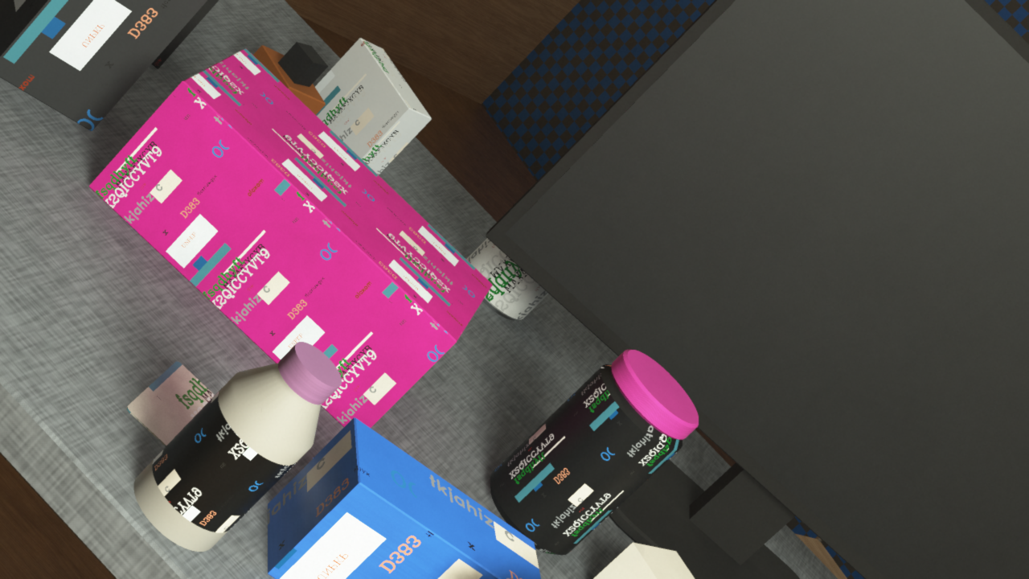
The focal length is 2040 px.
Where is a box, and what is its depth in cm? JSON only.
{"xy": [293, 234], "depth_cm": 122.6}
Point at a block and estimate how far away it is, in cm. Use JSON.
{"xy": [302, 64], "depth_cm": 154.6}
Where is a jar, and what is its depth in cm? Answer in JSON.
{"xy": [593, 453], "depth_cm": 130.0}
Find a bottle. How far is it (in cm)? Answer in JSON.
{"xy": [236, 448], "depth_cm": 99.3}
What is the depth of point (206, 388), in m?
1.157
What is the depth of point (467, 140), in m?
4.931
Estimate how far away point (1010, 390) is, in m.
1.493
